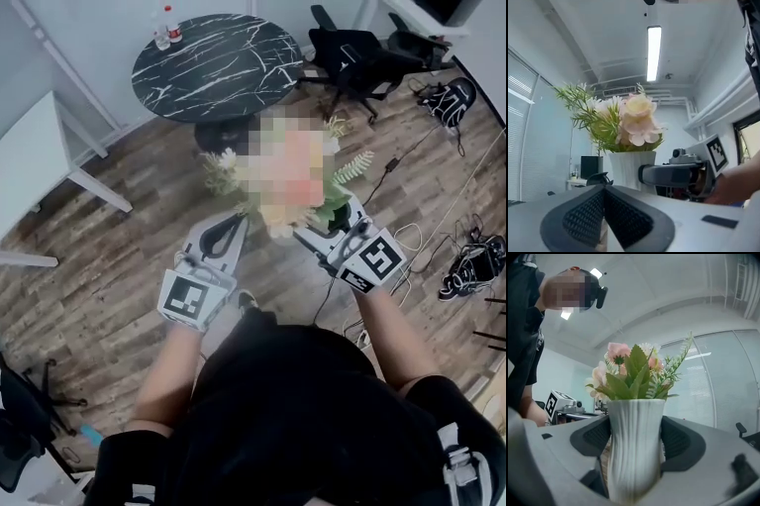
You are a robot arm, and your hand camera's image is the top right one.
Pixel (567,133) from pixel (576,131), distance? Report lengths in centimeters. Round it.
roughly 38 centimeters
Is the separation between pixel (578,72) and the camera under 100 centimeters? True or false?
False.
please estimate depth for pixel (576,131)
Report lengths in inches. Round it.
Roughly 88 inches from the viewpoint.
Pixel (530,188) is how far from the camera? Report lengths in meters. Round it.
I'd estimate 0.89 meters.
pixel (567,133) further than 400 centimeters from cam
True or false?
False.
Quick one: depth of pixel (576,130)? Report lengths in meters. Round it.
Close to 2.25 meters.
